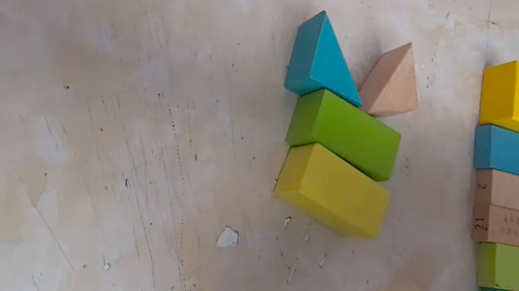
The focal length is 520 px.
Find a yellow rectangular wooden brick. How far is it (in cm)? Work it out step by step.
Position in the image: (318, 183)
Edge pixels: (285, 161), (381, 222)
Size in the image = √((381 − 285)² + (222 − 161)²) = 114 px
Actual size ≈ 6.7 cm
Distance from the camera = focal length × actual size ÷ size in the image = 520 × 6.7 ÷ 114 = 30.6 cm
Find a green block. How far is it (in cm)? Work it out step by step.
Position in the image: (334, 125)
Edge pixels: (293, 112), (397, 152)
Size in the image = √((397 − 293)² + (152 − 112)²) = 111 px
Actual size ≈ 6.7 cm
Distance from the camera = focal length × actual size ÷ size in the image = 520 × 6.7 ÷ 111 = 31.4 cm
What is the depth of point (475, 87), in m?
0.389
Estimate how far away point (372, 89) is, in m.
0.328
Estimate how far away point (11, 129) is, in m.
0.250
